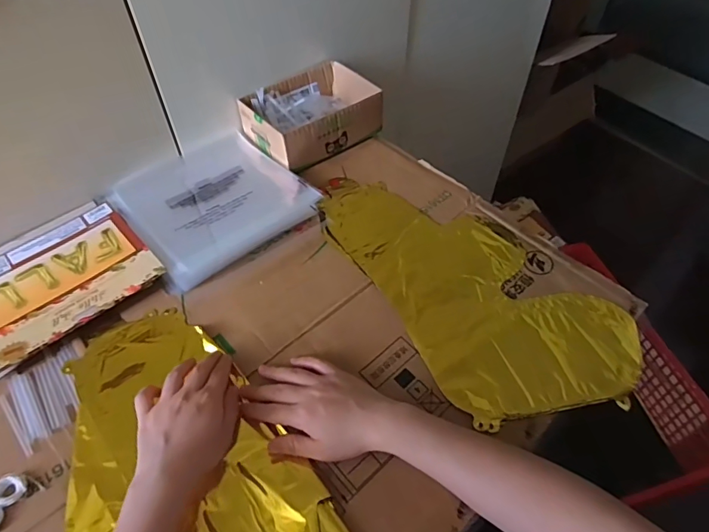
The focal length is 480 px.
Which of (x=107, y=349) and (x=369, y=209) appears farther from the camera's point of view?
(x=369, y=209)

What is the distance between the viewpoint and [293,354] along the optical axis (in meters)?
0.52

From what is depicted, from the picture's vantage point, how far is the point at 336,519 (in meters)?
0.42

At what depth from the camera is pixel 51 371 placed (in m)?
0.51

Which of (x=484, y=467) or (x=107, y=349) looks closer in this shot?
(x=484, y=467)

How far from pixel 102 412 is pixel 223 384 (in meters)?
0.13

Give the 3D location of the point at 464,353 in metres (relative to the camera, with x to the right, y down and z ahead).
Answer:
(0.122, 0.097, 0.525)

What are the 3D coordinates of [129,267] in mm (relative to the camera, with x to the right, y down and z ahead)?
(-267, 2, 571)

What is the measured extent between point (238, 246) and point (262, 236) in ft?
0.11

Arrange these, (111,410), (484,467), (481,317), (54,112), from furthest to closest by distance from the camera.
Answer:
(54,112)
(481,317)
(111,410)
(484,467)

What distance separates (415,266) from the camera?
58.3 centimetres

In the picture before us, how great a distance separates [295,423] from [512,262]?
33.6 cm

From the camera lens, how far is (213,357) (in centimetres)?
49.9

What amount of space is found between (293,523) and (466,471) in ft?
0.52

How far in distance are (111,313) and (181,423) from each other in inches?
7.84

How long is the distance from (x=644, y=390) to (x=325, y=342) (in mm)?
702

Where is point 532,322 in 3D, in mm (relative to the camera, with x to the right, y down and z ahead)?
(206, 65, 549)

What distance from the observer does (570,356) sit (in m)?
0.53

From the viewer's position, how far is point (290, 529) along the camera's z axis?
0.41 metres

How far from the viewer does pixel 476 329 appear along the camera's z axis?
0.54m

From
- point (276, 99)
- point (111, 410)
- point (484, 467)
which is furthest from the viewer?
point (276, 99)

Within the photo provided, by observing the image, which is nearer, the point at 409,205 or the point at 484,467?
the point at 484,467

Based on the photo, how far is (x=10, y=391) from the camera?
1.625 ft
